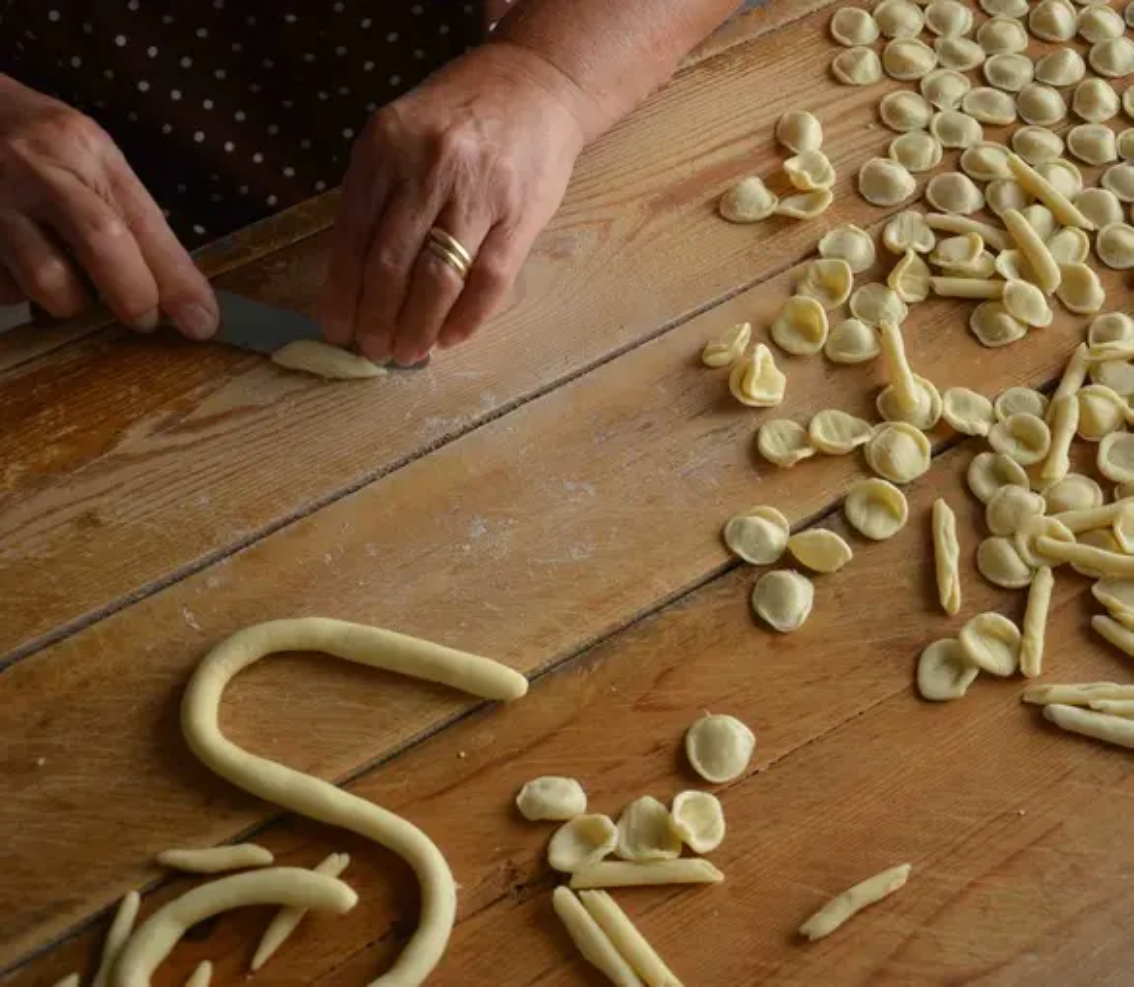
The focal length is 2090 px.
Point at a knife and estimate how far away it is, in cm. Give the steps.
Location: (266, 326)
Edges: (221, 314), (426, 362)
Apparent size = √((426 - 221)² + (362 - 314)²) = 211 px
Actual size ≈ 9.5 cm
Distance from the camera = focal length · actual size / apparent size = 2090 · 9.5 / 211 = 94.1 cm
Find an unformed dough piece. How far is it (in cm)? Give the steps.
Location: (647, 873)
Edges: (571, 877), (718, 871)
Apparent size = √((718 - 571)² + (877 - 871)²) = 147 px
Actual size ≈ 5.8 cm
Distance from the camera = focal length · actual size / apparent size = 2090 · 5.8 / 147 = 82.5 cm
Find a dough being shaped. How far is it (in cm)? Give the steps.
Location: (326, 360)
Edges: (273, 353), (384, 372)
Apparent size = √((384 - 273)² + (372 - 353)²) = 113 px
Actual size ≈ 5.0 cm
Distance from the camera = focal length · actual size / apparent size = 2090 · 5.0 / 113 = 92.5 cm
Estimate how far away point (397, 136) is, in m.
0.92
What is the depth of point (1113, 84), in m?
1.07
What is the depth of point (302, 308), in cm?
95.5
